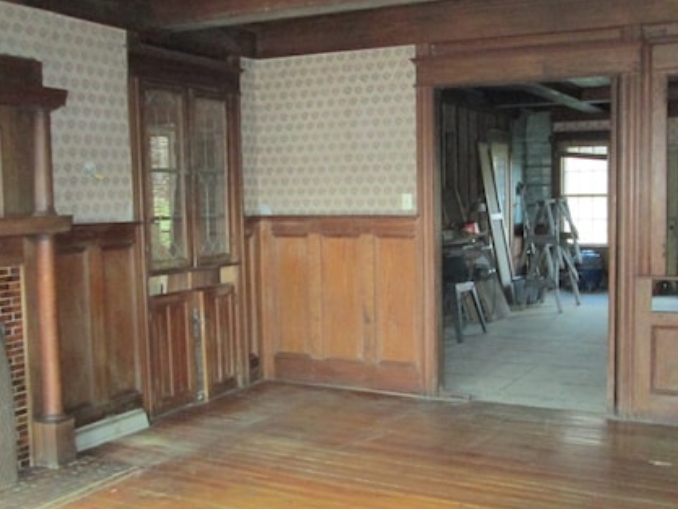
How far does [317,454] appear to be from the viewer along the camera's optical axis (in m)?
4.84

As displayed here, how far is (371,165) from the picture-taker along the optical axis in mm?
6235

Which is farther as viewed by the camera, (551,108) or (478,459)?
(551,108)

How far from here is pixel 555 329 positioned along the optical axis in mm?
8877

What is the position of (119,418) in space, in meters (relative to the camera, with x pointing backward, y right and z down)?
(-5.29, -1.38, 1.03)

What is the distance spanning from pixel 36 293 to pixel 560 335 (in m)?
5.52

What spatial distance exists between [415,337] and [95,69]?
2.89 meters

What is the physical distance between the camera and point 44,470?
4579mm

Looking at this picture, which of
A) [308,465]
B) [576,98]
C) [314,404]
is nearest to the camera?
[308,465]

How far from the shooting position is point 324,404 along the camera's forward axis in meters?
5.97

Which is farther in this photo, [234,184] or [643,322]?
[234,184]

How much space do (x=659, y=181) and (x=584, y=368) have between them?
2.18m

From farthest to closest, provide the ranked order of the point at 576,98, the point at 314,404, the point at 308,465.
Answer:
the point at 576,98 > the point at 314,404 > the point at 308,465

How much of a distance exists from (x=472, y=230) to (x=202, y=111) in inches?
171

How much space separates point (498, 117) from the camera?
37.3ft

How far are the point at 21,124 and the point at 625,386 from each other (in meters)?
3.98

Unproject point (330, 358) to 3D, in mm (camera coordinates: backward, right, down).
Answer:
(-6518, -63, 808)

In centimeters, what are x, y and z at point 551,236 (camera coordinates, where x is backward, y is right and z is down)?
(-1091, 277, -23)

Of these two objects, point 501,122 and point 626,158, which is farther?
point 501,122

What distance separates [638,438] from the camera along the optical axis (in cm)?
503

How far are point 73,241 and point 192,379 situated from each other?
4.88ft

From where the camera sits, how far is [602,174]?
12.7 meters

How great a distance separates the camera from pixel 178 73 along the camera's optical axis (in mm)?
5810
